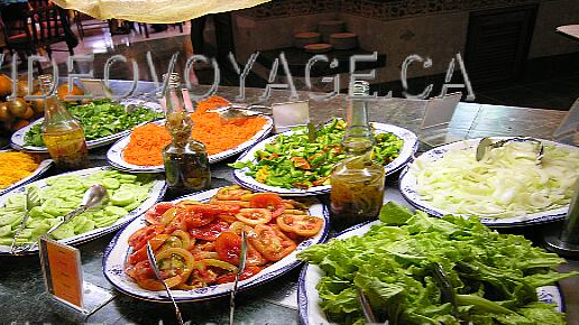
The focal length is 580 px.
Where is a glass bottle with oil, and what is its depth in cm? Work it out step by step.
Location: (357, 167)
Edge pixels: (354, 224), (360, 81)
Size in pixels = √((360 − 354)² + (224 − 81)²) = 143 px
Physical size ≈ 25.5 cm
Depth = focal length × physical size ÷ size in pixels = 580 × 25.5 ÷ 143 = 103.4 cm
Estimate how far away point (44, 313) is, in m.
0.986
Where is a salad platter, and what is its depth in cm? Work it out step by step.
Location: (423, 304)
Edge pixels: (300, 288), (562, 310)
Size in pixels = √((562 − 300)² + (310 − 288)²) = 263 px
Physical size ≈ 35.6 cm
Depth = focal length × physical size ÷ size in pixels = 580 × 35.6 ÷ 263 = 78.5 cm
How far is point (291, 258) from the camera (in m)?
0.972
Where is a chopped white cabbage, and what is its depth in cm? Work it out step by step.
Location: (499, 180)
Edge pixels: (416, 185), (578, 174)
Size in pixels = √((578 − 416)² + (185 − 174)²) = 162 px
Physical size ≈ 29.7 cm
Depth = focal length × physical size ÷ size in pixels = 580 × 29.7 ÷ 162 = 106.3 cm
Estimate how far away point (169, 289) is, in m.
0.928
